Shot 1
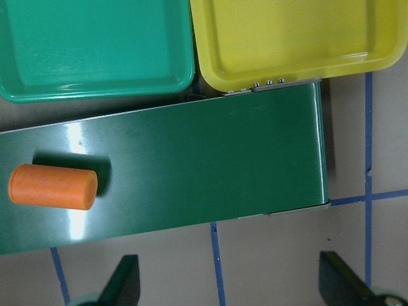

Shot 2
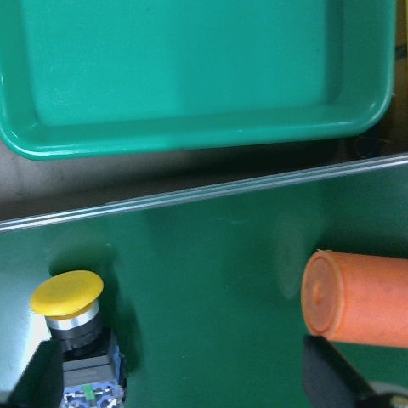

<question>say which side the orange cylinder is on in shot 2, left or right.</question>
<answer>right</answer>
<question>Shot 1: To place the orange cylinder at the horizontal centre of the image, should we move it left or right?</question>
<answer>right</answer>
